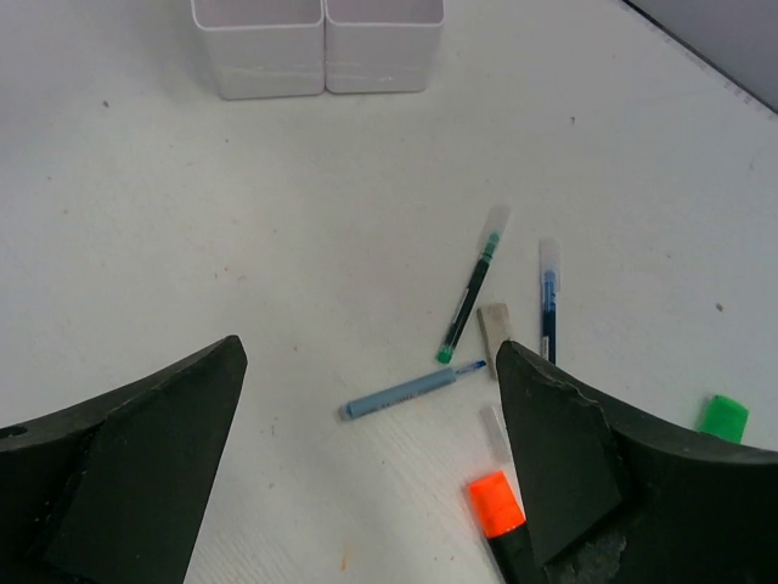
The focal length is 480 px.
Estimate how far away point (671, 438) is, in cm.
7.6
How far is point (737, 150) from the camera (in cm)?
44.7
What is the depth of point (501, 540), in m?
0.285
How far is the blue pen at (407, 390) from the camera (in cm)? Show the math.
True span ≈ 10.6 cm
Opposite edges: (341, 414), (485, 363)
Span in pixels = √((485 - 341)² + (414 - 363)²) = 153 px
Depth = focal length × true span / span in pixels = 480 × 10.6 / 153 = 33.3 cm
